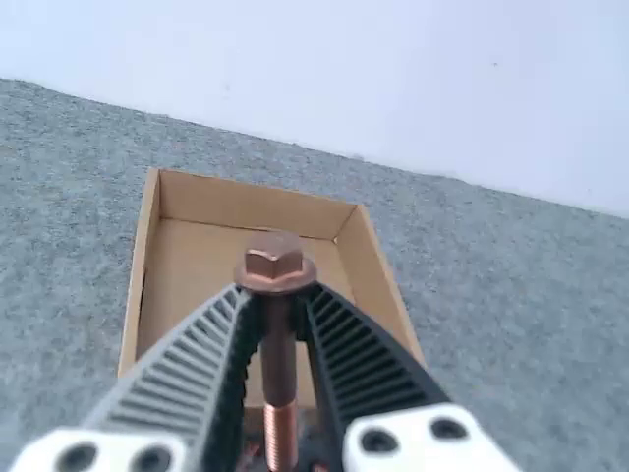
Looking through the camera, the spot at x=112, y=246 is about 30.1 centimetres away.
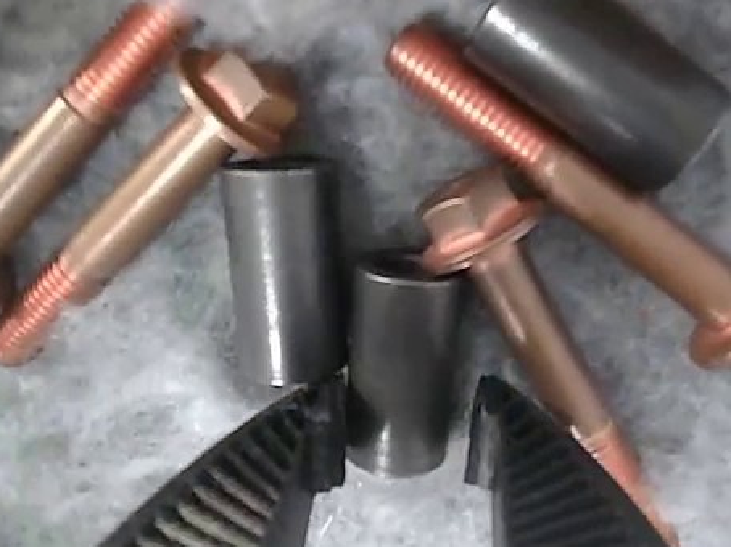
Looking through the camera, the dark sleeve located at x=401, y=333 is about 11.4 centimetres away.
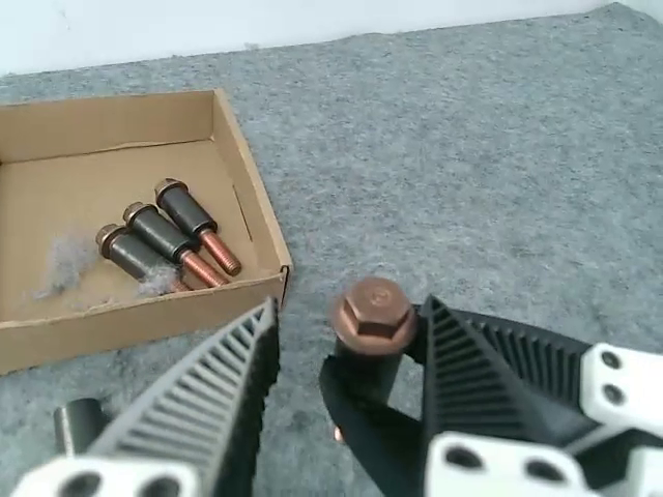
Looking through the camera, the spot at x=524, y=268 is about 33.0 centimetres away.
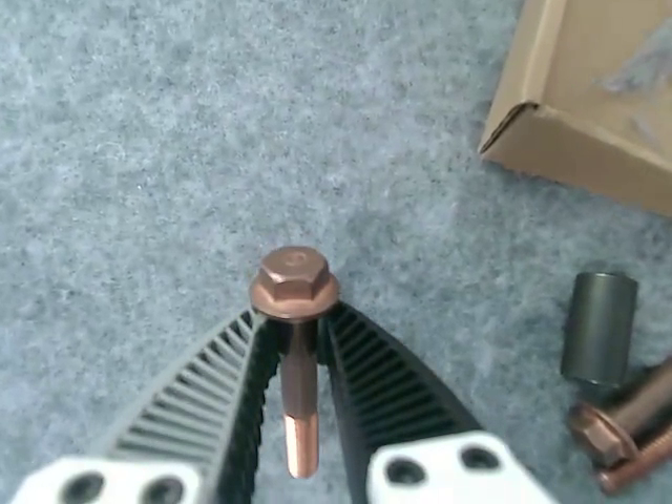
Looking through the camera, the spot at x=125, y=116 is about 18.7 centimetres away.
